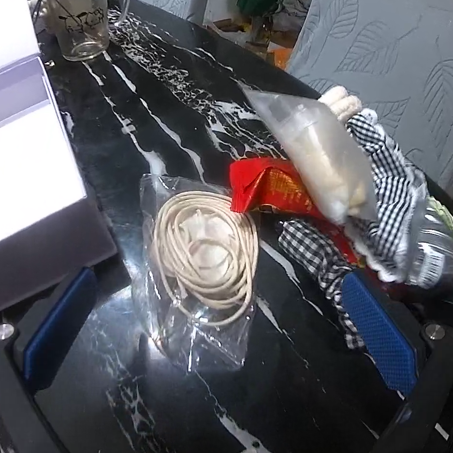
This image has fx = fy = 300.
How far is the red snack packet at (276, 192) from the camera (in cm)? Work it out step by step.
True size: about 3.2 cm
Endpoints: (275, 211), (279, 159)
Size in the image = sqrt((279 - 275)^2 + (211 - 159)^2) = 52 px
Depth = focal length * true size / size in the image = 300 * 3.2 / 52 = 18.5 cm
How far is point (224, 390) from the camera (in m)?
0.129
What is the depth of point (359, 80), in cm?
45.7
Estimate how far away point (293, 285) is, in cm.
17.0
